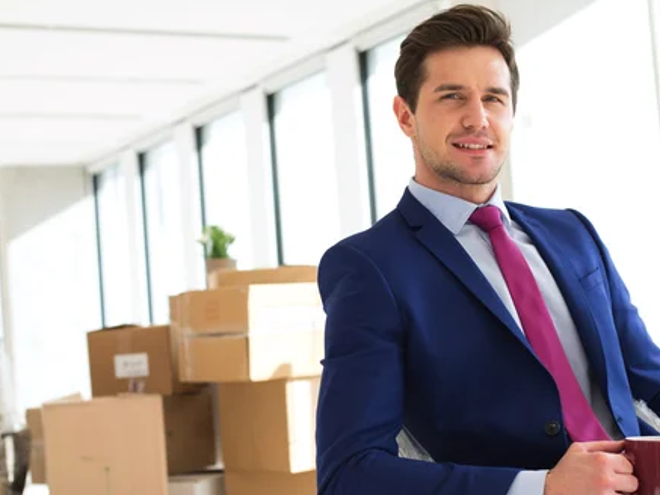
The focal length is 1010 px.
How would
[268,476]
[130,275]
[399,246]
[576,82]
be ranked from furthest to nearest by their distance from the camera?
[130,275]
[576,82]
[268,476]
[399,246]

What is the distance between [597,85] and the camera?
3.76 metres

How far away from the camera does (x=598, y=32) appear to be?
3.75m

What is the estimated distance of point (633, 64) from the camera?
3.65m

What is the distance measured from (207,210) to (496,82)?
626cm

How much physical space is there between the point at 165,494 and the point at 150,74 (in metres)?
3.48

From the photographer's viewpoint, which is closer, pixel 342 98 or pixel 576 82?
pixel 576 82

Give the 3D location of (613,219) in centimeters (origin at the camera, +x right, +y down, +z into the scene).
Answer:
(106, -10, 373)

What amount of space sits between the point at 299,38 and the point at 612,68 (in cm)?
223

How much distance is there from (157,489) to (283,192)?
352 centimetres

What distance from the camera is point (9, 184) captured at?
9326 millimetres

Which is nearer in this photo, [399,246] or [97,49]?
[399,246]

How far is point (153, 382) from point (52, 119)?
14.3 feet

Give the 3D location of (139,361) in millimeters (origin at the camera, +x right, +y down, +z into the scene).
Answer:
(-635, 381, 3412)

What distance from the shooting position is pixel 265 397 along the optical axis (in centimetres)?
310

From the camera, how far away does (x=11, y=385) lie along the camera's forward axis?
371cm

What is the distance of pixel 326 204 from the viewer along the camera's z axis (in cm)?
610

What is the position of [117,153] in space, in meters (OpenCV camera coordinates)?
(-1.84, -0.81, 8.88)

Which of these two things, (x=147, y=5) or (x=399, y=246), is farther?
(x=147, y=5)

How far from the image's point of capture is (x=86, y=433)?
3223mm

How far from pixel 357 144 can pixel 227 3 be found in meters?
1.15

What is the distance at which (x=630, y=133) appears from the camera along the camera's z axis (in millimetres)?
3652

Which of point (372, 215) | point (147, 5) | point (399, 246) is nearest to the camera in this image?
point (399, 246)
